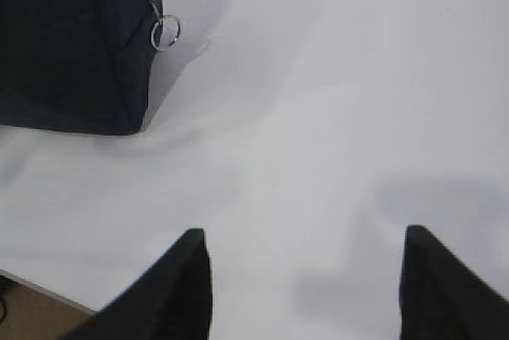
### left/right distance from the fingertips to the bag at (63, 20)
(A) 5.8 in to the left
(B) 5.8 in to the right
(A) 5.8 in to the left

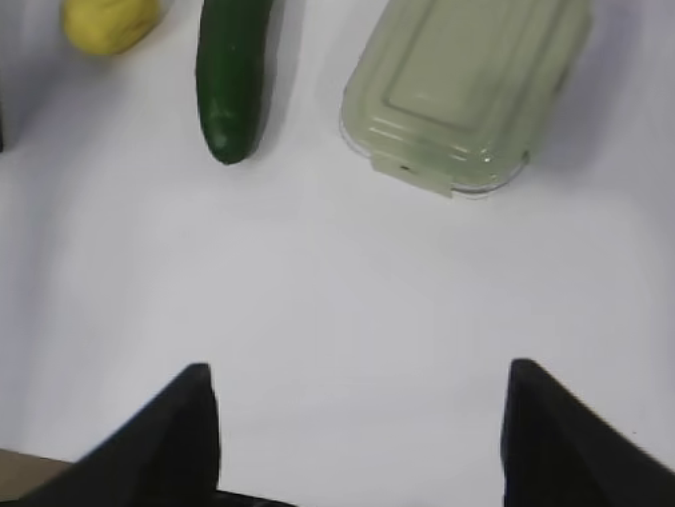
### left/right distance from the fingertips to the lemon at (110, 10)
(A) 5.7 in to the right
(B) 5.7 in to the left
(B) 5.7 in to the left

